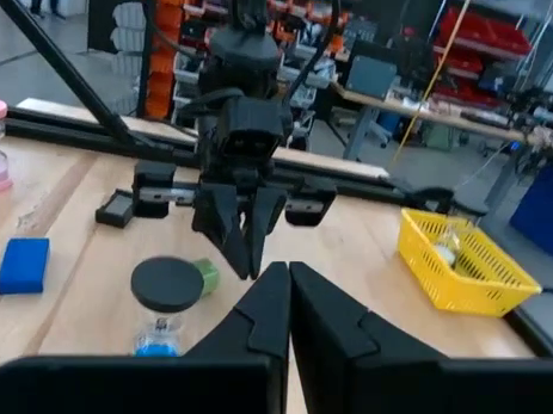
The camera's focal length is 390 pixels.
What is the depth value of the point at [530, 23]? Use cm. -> Looks like 466.8 centimeters.
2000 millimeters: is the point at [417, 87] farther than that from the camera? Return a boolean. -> True
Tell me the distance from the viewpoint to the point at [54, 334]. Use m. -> Close to 0.292 meters.
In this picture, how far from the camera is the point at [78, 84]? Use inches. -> Roughly 21.1 inches from the viewpoint.
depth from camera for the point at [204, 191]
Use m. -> About 0.316 meters from the camera.
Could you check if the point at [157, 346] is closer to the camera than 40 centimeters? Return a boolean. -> True
